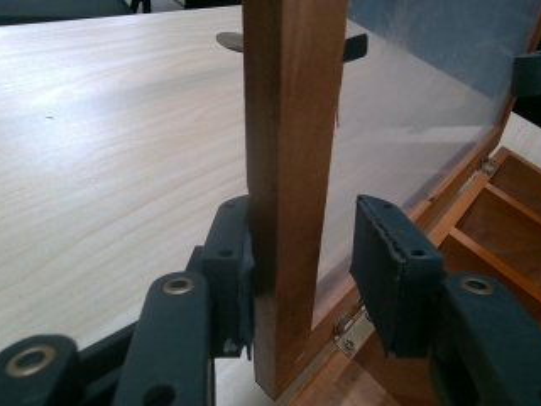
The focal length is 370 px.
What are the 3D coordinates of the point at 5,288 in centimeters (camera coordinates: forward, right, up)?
(16.3, -11.9, -3.8)

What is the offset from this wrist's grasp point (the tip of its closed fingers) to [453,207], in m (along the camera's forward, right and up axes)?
(0.092, 0.094, 0.005)

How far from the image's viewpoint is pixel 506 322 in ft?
0.180

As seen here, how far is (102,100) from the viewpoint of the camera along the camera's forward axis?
10.76 inches

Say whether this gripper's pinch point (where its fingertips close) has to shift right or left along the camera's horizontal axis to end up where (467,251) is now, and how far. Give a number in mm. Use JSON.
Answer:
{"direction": "right", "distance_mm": 90}

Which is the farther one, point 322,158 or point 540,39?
point 540,39

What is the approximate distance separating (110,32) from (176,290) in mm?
360

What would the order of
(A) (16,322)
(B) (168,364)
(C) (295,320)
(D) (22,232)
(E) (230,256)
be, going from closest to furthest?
(B) (168,364), (E) (230,256), (C) (295,320), (A) (16,322), (D) (22,232)

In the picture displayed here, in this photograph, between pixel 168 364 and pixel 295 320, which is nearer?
pixel 168 364

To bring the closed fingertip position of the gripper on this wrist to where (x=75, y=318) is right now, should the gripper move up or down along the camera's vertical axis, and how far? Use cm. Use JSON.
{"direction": "down", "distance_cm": 4.4}

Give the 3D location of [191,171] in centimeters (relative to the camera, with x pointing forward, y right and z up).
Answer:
(24.5, -5.3, 2.1)

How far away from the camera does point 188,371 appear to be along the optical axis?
0.162 feet

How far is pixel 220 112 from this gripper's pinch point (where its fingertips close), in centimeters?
21.1

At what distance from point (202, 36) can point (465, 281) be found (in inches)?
15.52

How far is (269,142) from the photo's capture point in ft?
0.213

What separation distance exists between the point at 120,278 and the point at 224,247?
12.7cm

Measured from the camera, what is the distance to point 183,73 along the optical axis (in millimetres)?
330

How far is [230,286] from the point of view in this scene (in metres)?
0.072

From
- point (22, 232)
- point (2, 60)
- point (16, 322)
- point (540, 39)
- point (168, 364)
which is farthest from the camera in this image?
point (2, 60)

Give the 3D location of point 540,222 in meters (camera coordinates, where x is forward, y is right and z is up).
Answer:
(0.217, 0.161, -0.012)

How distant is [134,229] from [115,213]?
0.015 meters

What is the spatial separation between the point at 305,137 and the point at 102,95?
0.850 feet

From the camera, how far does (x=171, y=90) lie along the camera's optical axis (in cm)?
30.6

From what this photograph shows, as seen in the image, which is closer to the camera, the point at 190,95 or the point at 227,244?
the point at 227,244

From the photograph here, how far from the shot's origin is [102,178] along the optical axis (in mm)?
221

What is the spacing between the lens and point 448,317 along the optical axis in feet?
0.206

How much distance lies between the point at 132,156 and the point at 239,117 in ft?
0.323
